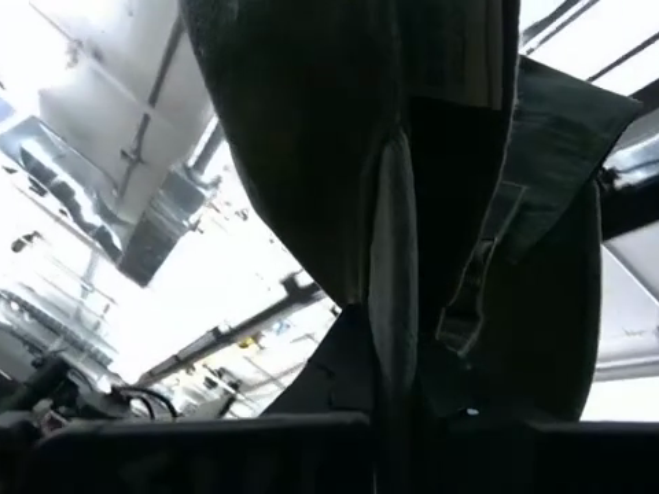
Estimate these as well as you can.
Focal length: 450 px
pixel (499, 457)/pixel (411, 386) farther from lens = pixel (411, 386)
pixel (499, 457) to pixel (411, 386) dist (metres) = 0.029
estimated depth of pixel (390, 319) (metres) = 0.083
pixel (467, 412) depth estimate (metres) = 0.060
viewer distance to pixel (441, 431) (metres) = 0.062
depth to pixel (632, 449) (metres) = 0.036
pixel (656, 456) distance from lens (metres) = 0.036
